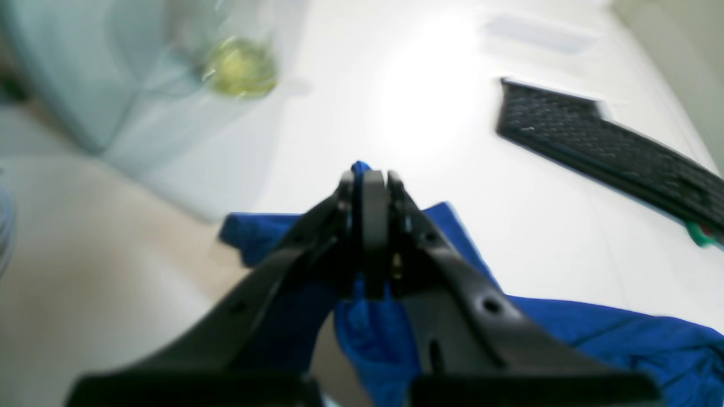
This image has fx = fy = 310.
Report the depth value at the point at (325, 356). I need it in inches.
approximately 11.1 inches
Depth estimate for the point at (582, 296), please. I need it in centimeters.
approximately 36.1 centimeters
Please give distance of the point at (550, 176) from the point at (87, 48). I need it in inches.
approximately 22.4 inches
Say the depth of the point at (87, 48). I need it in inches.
approximately 11.3 inches
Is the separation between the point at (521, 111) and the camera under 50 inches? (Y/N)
Y
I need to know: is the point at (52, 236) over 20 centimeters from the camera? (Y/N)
Y
